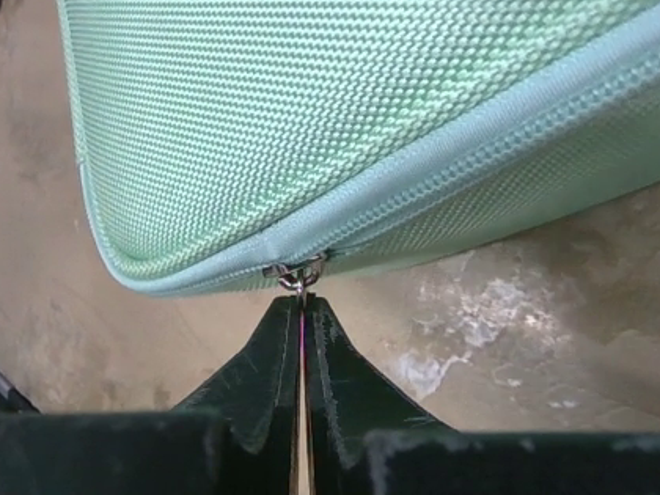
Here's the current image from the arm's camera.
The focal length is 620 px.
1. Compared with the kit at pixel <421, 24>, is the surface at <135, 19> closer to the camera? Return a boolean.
False
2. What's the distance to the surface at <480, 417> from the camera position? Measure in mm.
Approximately 190 mm
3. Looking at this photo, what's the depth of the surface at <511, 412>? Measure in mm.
Approximately 183 mm
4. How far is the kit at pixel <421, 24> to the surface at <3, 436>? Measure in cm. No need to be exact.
Approximately 9 cm
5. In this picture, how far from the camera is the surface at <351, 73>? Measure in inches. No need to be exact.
Approximately 4 in
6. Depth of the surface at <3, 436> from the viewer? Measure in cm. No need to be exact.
Approximately 3 cm
